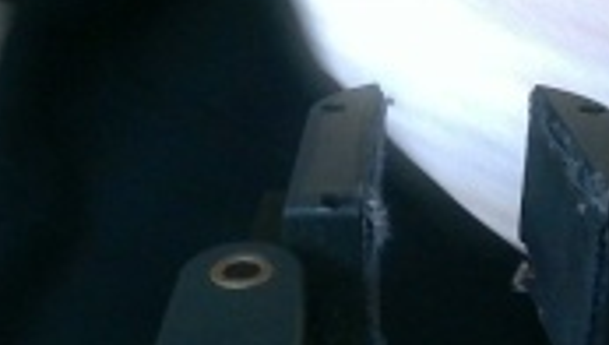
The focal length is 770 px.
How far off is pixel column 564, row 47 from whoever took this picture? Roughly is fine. 18 cm
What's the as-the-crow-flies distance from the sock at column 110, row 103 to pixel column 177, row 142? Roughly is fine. 2 cm
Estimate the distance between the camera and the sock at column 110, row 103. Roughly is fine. 20 cm
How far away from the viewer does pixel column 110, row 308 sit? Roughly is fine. 18 cm
